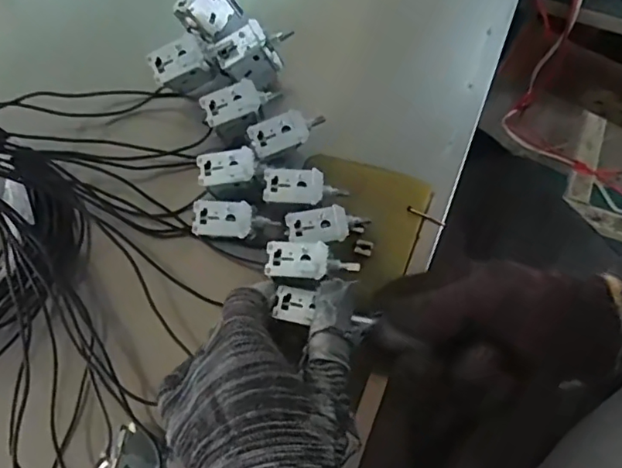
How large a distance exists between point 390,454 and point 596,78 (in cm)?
46.9

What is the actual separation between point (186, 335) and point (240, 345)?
0.161 m

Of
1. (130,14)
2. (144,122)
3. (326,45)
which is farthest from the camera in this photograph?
(326,45)

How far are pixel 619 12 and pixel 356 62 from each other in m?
0.281

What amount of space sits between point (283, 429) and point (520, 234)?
0.378m

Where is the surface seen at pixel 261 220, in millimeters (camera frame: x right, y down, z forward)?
(-34, -9, 373)

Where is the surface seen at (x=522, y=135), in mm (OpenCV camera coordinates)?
(481, -224, 1244)

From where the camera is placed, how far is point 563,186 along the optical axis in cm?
111.4

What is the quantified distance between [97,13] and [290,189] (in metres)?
0.302

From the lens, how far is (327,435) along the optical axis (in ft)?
0.926

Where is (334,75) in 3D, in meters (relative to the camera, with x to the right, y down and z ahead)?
(0.029, -0.198, 0.685)

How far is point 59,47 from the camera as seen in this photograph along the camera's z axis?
0.529m

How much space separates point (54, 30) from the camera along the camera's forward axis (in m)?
0.519

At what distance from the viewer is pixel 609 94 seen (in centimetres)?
63.3

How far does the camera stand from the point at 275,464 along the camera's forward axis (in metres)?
0.270

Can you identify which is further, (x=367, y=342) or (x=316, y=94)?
(x=316, y=94)

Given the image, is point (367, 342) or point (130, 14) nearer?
point (367, 342)

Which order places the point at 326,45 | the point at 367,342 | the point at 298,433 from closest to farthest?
the point at 298,433 < the point at 367,342 < the point at 326,45

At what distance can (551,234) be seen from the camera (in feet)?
1.831

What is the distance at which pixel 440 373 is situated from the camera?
0.324 m

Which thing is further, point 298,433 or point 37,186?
point 37,186

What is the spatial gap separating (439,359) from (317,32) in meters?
0.456

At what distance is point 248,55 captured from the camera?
384 mm
